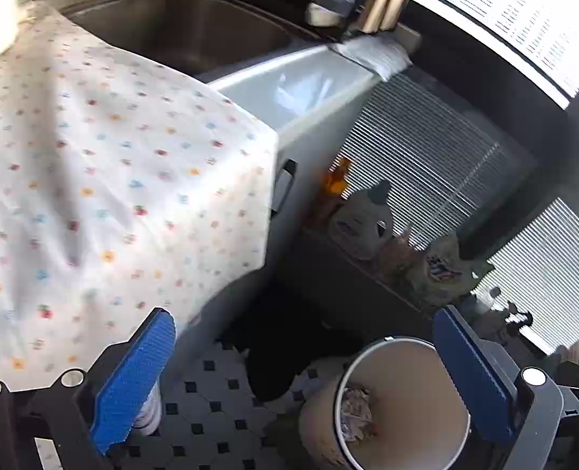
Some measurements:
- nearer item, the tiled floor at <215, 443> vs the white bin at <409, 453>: The white bin
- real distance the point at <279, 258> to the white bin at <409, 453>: 650 millimeters
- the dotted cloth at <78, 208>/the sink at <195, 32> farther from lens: The sink
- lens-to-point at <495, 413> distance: 62 millimeters
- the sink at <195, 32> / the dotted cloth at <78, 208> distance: 514 millimeters
